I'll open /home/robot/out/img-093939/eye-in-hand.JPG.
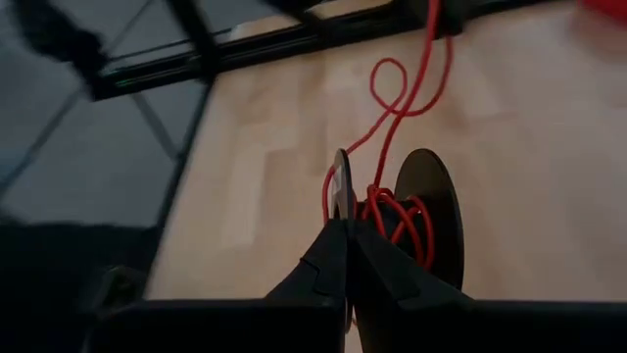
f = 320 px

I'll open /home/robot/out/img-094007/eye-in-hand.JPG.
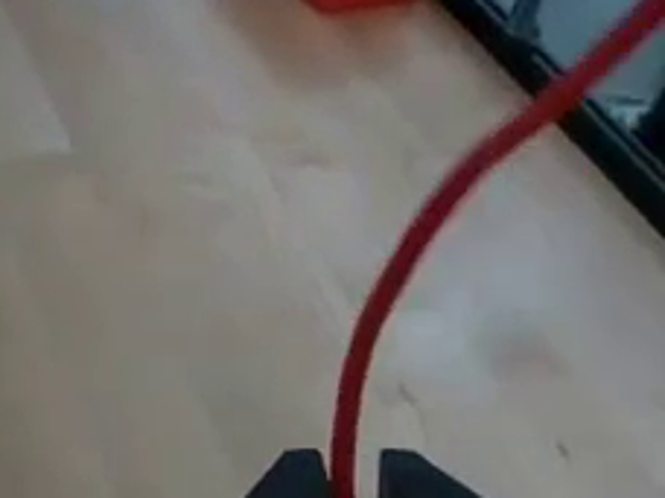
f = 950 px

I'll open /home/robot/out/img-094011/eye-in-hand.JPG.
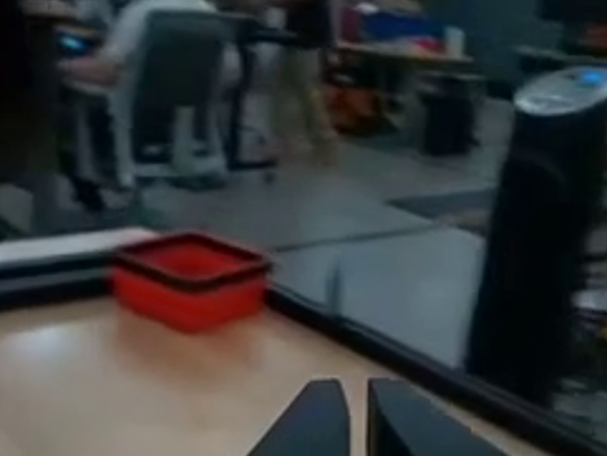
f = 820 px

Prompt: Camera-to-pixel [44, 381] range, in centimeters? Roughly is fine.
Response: 58cm

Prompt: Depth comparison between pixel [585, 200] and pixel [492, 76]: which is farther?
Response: pixel [492, 76]

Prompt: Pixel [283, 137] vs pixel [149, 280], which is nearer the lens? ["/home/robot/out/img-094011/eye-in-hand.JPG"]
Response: pixel [149, 280]

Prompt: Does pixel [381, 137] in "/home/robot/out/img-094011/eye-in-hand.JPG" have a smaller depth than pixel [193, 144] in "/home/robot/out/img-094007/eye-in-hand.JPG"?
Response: no

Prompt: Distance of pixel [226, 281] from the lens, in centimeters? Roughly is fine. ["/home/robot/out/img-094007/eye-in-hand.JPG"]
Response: 40cm

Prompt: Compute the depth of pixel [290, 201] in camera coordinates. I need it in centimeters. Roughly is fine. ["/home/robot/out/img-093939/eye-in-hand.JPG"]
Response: 37cm

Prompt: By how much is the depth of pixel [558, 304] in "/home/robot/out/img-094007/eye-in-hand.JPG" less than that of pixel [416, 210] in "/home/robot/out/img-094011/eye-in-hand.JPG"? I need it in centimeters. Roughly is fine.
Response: 413cm

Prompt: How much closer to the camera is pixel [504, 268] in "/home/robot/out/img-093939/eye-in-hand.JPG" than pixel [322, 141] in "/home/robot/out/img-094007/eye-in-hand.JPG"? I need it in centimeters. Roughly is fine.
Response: 22cm

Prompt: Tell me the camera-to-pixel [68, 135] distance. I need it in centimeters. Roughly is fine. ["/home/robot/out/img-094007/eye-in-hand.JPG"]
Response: 43cm

